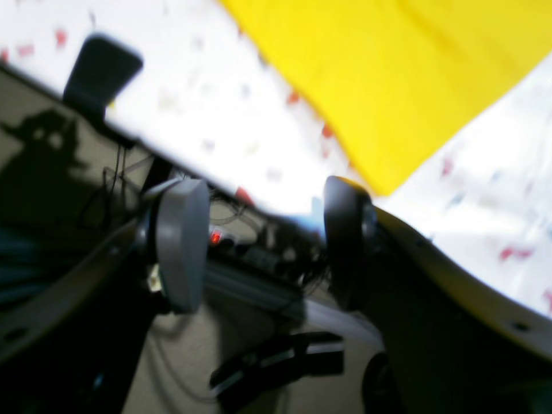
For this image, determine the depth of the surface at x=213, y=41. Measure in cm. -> 18.4
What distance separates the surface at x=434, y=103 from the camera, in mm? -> 198
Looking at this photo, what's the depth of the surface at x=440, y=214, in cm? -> 19.2
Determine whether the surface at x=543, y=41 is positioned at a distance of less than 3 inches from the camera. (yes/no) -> No.
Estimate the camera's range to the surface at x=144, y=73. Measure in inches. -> 6.9
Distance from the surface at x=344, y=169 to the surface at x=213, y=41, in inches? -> 4.3
